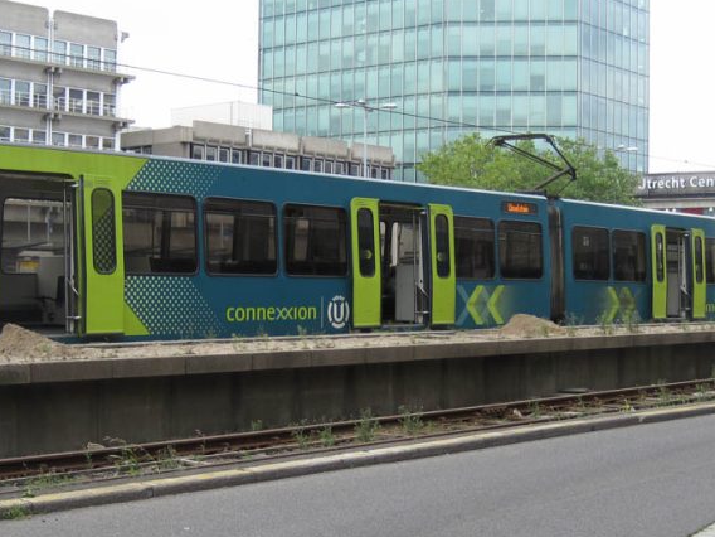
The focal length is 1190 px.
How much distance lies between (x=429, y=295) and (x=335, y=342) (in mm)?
4102

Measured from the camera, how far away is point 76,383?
12737 millimetres

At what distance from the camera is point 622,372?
71.1 feet

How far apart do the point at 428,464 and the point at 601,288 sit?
14.7 metres

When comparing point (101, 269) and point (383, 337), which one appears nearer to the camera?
point (101, 269)

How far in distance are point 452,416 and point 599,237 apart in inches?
404

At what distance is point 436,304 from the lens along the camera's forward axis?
69.6 ft

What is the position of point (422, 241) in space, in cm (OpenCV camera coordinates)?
(114, -47, 2091)

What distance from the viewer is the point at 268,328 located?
1836 cm

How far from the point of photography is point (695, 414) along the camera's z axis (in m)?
17.3

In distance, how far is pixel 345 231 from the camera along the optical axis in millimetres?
19327

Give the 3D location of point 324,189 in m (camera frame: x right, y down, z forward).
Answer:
(-0.53, -1.25, 18.98)

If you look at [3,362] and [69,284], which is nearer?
[3,362]

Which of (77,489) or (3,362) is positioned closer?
(77,489)

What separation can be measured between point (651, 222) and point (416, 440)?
15627 millimetres

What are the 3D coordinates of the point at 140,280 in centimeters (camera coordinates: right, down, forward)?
(-299, 17, 1642)

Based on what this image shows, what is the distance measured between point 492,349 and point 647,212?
413 inches

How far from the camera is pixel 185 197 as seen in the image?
55.8 feet

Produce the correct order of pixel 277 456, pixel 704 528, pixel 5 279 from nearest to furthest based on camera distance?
pixel 704 528 → pixel 277 456 → pixel 5 279

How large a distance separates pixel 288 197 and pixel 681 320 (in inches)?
539

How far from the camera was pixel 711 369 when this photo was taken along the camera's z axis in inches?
945

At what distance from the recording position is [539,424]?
616 inches

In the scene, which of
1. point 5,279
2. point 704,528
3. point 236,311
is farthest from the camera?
point 236,311
